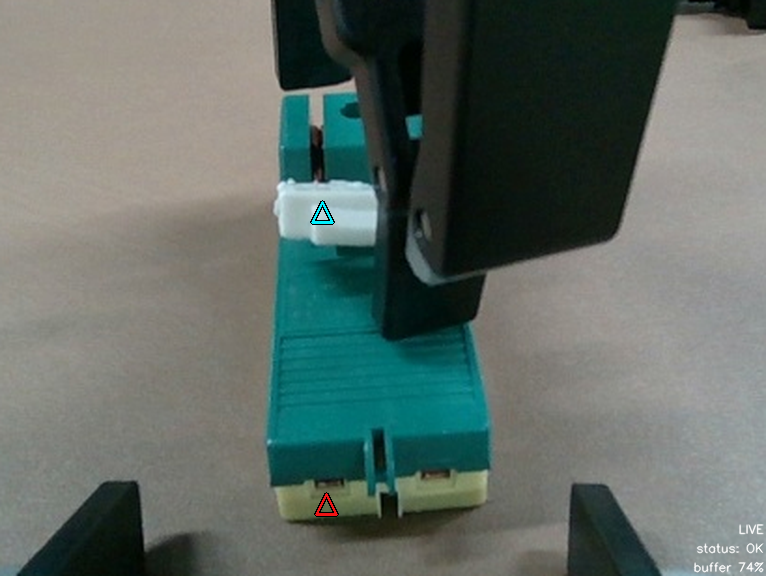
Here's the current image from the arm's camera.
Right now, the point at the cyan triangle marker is 72 millimeters from the gripper tips.
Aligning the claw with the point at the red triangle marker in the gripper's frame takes 6 millimeters to the left and 12 millimeters up.
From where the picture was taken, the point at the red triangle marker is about 148 millimeters away.
